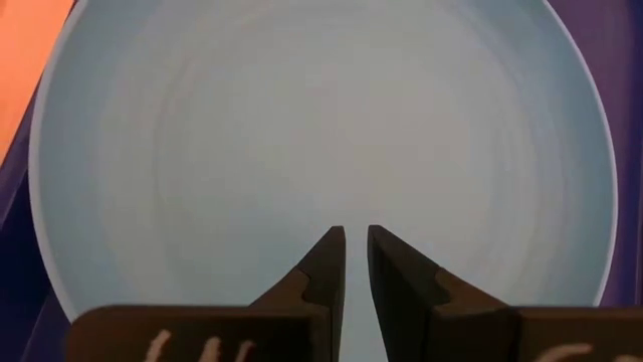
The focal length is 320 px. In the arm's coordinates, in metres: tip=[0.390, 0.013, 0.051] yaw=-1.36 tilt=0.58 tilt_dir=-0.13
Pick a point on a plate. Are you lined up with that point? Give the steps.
Plate: pixel (301, 121)
Going straight down, the gripper lands at: (322, 239)
Error right in the picture ~ -0.011 m
Error up in the picture ~ 0.060 m
Picture right, in the arm's axes = (cos(yaw), sin(yaw)) = (cos(-1.36), sin(-1.36)) = (0.209, -0.978)
Picture up, in the arm's axes = (-sin(yaw), cos(yaw)) = (0.978, 0.209)
Move = error right * picture right + error up * picture up = -0.011 * (0.209, -0.978) + 0.060 * (0.978, 0.209) = (0.056, 0.023) m
Target = tip + move = (0.390, 0.013) + (0.056, 0.023) = (0.446, 0.036) m
Length of the move = sqrt(0.056**2 + 0.023**2) = 0.061 m
Lined up (within 0.02 m)? 0.061 >= 0.02, so no
